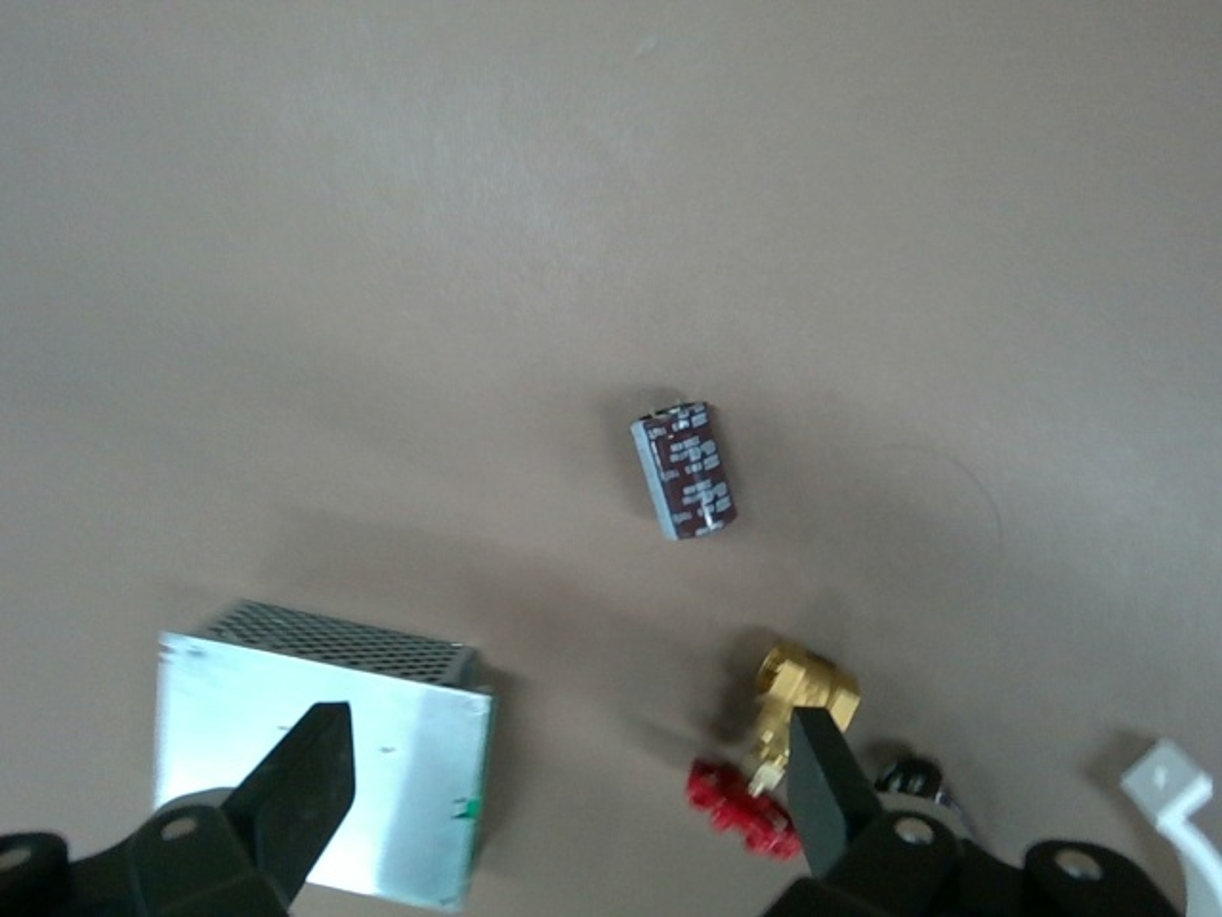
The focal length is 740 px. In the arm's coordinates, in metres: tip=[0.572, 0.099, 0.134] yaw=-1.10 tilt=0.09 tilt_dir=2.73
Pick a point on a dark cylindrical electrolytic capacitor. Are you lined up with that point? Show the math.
Dark cylindrical electrolytic capacitor: at (676, 447)
Where the gripper would land: (615, 568)
Gap right in the image ≈ 0.025 m
Gap up in the image ≈ 0.053 m
Image right, in the arm's axes = (cos(yaw), sin(yaw)) = (cos(-1.10), sin(-1.10)) = (0.454, -0.891)
Image up, in the arm's axes = (-sin(yaw), cos(yaw)) = (0.891, 0.454)
Move = gap right * image right + gap up * image up = 0.025 * (0.454, -0.891) + 0.053 * (0.891, 0.454) = (0.059, 0.002) m
New position = tip + move = (0.572, 0.099) + (0.059, 0.002) = (0.631, 0.101) m
Length of the move = sqrt(0.059^2 + 0.002^2) = 0.059 m
Lined up (within 0.02 m)? 0.059 >= 0.02, so no
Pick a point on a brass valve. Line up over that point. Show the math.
Brass valve: at (795, 679)
Where the gripper would land: (615, 568)
Gap right in the image ≈ 0.069 m
Gap up in the image ≈ -0.038 m
Image right, in the arm's axes = (cos(yaw), sin(yaw)) = (cos(-1.10), sin(-1.10)) = (0.454, -0.891)
Image up, in the arm's axes = (-sin(yaw), cos(yaw)) = (0.891, 0.454)
Move = gap right * image right + gap up * image up = 0.069 * (0.454, -0.891) + (-0.038) * (0.891, 0.454) = (-0.003, -0.079) m
New position = tip + move = (0.572, 0.099) + (-0.003, -0.079) = (0.569, 0.020) m
Length of the move = sqrt((-0.003)^2 + (-0.079)^2) = 0.079 m
Lined up to begin with (within 0.02 m)? 0.079 >= 0.02, so no
